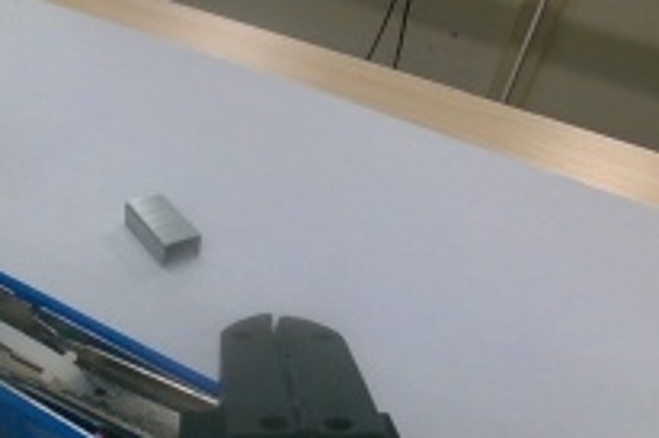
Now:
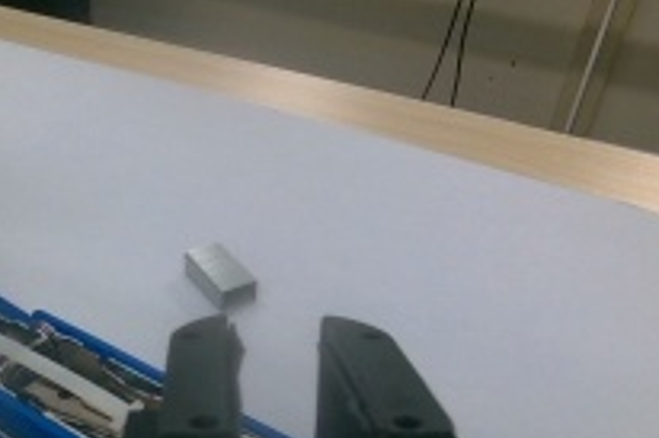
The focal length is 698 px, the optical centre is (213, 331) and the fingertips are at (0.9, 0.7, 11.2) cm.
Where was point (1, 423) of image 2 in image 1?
out of view
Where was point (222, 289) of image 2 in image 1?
[164, 242]
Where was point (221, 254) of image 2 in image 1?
[164, 206]
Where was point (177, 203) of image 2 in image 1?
[117, 149]
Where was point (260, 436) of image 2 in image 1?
[181, 378]
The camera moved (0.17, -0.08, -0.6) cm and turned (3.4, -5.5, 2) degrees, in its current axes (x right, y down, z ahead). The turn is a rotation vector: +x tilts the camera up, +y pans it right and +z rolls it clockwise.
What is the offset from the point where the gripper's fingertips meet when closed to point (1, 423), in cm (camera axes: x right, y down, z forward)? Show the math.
Same point in image 1: out of view, so can't triangulate
Depth ≈ 14.5 cm
Right of the camera = (x - centre x) · depth / focal length = (1 - 213) · 14.5 / 698 = -4.4 cm
Down from the camera = (y - centre y) · depth / focal length = (423 - 331) · 14.5 / 698 = 1.9 cm
Offset = (right, down, depth) - fingertips = (-4.4, 1.9, 14.5) - (0.9, 0.7, 11.2) = (-5.3, 1.2, 3.3) cm
Would the fingertips close on that exact spot? no
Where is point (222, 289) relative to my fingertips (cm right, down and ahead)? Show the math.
Same point in image 1: (164, 242)
Lens distortion: small
Corrected for the turn = (164, 242) rotated by (-3.4, 5.5, -2) degrees = (229, 285)
Parallax in x = 229 - 222 = 7 px, too small to triangulate
Depth ≈ 20.8 cm
Right of the camera = (x - centre x) · depth / focal length = (222 - 213) · 20.8 / 698 = 0.3 cm
Down from the camera = (y - centre y) · depth / focal length = (289 - 331) · 20.8 / 698 = -1.3 cm
Offset = (right, down, depth) - fingertips = (0.3, -1.3, 20.8) - (0.9, 0.7, 11.2) = (-0.6, -2.0, 9.6) cm
Would the fingertips close on that exact spot? no
